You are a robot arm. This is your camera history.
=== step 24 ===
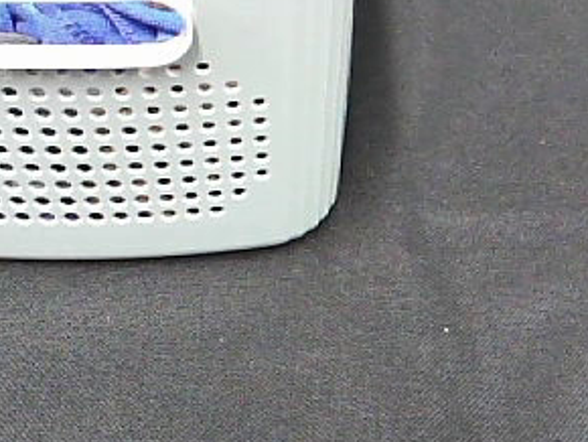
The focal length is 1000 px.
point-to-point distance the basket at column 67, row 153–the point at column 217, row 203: 63mm.
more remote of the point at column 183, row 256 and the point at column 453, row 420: The point at column 183, row 256.
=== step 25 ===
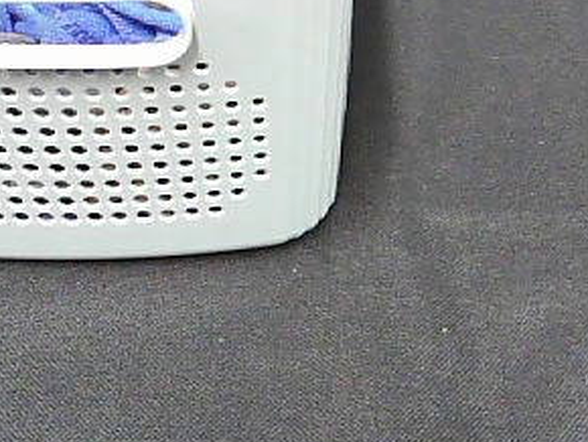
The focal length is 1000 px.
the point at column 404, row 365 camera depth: 401mm.
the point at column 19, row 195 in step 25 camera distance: 400mm.
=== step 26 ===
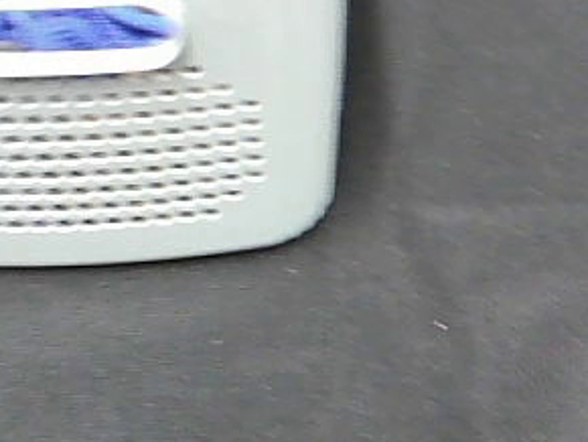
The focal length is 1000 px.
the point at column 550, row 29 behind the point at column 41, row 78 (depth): 183mm.
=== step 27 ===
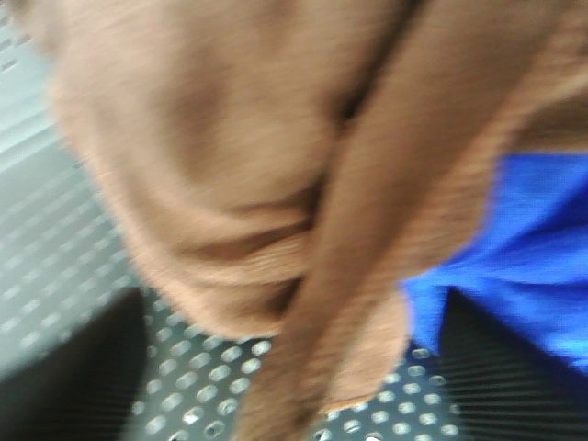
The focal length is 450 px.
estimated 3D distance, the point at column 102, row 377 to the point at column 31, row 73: 281mm.
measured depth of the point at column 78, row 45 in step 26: 325mm.
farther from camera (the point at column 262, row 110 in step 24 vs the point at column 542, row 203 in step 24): The point at column 542, row 203 in step 24.
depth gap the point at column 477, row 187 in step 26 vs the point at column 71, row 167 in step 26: 81mm.
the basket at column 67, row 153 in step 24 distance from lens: 380mm.
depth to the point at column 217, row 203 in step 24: 409mm.
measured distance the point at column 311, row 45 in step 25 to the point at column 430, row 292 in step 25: 130mm.
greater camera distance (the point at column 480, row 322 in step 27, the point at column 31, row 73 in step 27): The point at column 31, row 73 in step 27.
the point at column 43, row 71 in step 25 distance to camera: 346mm.
